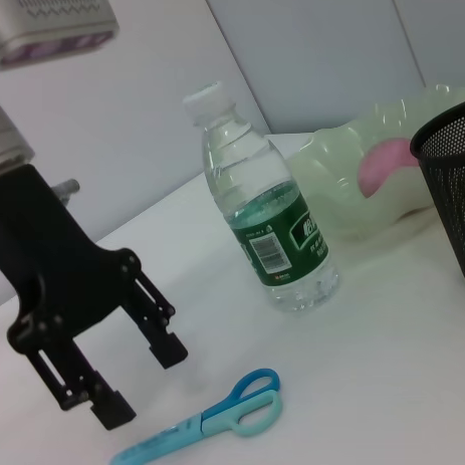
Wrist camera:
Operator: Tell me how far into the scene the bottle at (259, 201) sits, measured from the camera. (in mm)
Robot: 426 mm or so.
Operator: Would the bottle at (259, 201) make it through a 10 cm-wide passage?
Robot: yes
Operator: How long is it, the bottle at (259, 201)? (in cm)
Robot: Estimated 17.9 cm.
